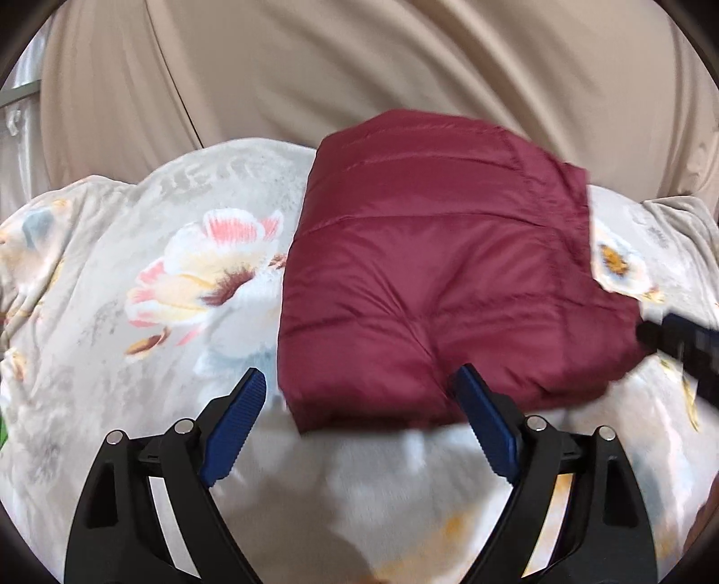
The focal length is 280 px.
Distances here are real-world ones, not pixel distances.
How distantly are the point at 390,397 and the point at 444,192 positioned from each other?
0.122m

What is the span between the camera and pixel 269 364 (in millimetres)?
182

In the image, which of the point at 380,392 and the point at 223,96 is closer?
the point at 380,392

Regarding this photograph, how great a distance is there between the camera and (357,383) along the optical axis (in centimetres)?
11.7

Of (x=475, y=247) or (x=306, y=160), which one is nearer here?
(x=475, y=247)

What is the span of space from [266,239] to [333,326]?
0.194 metres

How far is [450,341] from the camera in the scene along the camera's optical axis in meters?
0.119

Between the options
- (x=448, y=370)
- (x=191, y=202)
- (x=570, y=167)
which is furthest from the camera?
(x=191, y=202)

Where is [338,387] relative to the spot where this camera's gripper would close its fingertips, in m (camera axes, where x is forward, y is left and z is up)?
(-0.012, 0.009, -0.008)

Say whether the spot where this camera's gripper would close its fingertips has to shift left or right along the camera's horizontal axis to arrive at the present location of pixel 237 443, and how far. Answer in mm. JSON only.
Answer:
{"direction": "left", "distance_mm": 42}

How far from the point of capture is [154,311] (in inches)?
8.49

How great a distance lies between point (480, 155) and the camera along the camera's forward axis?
174mm

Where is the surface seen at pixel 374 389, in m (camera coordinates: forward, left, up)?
(0.117, -0.007, -0.043)

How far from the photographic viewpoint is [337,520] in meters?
0.105

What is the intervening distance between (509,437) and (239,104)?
47.4 cm

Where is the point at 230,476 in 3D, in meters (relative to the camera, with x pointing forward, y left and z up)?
(0.121, 0.074, -0.108)

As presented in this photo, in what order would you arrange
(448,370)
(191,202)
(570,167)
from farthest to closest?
(191,202), (570,167), (448,370)

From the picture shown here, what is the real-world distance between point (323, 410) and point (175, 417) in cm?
11.3

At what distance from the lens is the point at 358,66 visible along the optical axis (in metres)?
0.275

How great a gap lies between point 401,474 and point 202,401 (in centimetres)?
13.6

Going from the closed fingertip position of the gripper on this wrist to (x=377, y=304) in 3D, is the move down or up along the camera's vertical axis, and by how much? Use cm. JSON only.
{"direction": "up", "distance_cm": 2.9}

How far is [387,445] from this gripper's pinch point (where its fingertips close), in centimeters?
5.5

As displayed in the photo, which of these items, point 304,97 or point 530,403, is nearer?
point 530,403

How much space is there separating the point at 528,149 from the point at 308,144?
31.4cm

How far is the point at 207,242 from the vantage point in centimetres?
27.6

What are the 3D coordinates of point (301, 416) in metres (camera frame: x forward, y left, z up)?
(0.138, 0.031, -0.068)

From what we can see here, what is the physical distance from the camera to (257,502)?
0.362 feet
